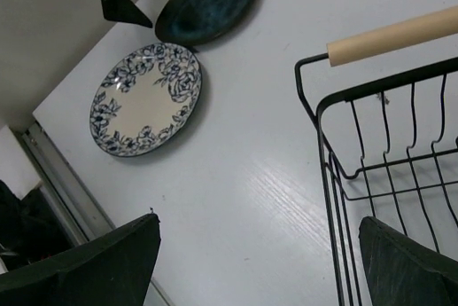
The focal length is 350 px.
Question: Poking the rack at [391, 138] so it moves away from the image's vertical centre line: right or left side?
Answer: Left

Question: If a grasp were aimed at the exact centre of this view, on which side of the gripper would the rack at [391, 138] be, right or left?
Answer: Right

